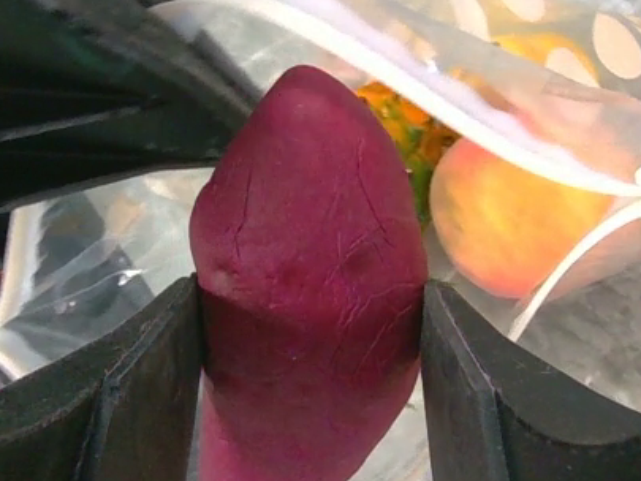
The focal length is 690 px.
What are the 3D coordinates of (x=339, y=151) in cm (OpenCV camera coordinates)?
(0.4, -1.7, 13.1)

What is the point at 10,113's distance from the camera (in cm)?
13.3

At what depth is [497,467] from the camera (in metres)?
0.072

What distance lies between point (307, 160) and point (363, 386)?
0.152 feet

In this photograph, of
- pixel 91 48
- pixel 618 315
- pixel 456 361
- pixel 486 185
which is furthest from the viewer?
pixel 618 315

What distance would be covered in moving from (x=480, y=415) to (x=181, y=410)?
56mm

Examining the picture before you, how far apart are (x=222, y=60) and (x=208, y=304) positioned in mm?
56

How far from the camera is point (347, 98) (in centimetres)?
13.6

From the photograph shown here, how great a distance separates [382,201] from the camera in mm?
133

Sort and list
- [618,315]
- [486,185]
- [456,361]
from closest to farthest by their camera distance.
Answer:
1. [456,361]
2. [486,185]
3. [618,315]

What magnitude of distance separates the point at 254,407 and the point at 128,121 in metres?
0.067

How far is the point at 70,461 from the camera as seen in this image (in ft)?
0.237

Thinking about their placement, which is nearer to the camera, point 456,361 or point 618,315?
point 456,361

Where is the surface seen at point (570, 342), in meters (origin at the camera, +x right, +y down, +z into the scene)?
(0.124, 0.050, 0.337)

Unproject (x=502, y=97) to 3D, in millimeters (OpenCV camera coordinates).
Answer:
(36, -29, 135)

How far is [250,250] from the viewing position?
0.427 ft

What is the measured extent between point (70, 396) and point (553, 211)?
191mm

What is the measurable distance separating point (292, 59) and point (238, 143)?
11.63 inches

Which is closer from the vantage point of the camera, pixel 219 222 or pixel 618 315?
pixel 219 222

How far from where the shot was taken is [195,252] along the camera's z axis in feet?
0.450

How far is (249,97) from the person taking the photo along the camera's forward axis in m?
0.160

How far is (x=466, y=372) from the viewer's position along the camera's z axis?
9.2cm
